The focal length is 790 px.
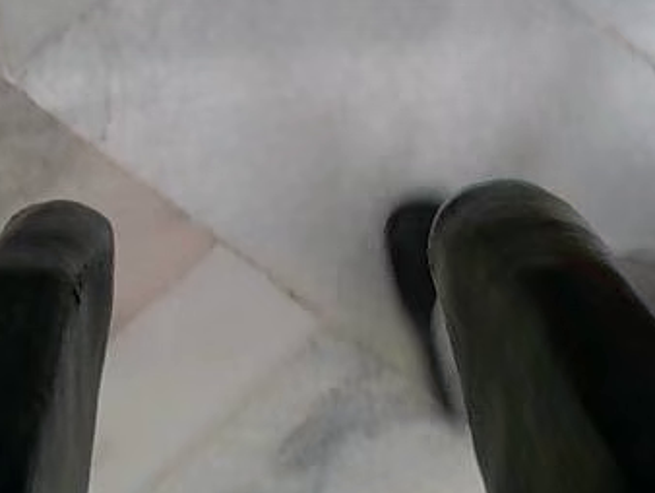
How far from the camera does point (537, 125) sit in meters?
0.652

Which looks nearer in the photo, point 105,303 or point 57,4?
point 105,303

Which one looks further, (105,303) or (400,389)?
(400,389)

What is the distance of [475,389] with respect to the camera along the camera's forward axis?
9.1 centimetres

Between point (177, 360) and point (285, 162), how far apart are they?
194mm

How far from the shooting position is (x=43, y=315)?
0.220ft

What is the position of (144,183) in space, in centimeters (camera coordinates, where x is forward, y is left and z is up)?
(65.5, 15.4, 5.3)

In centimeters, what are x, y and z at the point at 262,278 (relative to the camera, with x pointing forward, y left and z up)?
(66.7, 5.4, -2.6)

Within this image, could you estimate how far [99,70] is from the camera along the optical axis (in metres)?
0.640

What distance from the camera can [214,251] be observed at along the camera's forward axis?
0.663 meters

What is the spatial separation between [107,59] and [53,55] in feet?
0.157

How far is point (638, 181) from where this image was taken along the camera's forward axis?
26.06 inches

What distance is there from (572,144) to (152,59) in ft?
1.141

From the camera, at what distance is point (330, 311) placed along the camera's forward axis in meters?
0.670

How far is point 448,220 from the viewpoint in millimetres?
104

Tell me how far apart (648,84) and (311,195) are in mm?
278

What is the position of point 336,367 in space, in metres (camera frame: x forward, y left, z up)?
(0.677, -0.007, -0.100)

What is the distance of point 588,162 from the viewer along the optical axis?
65.8 centimetres

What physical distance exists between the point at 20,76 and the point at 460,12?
370mm

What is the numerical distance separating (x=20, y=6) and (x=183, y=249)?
9.82 inches

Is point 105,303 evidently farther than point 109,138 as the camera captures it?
No
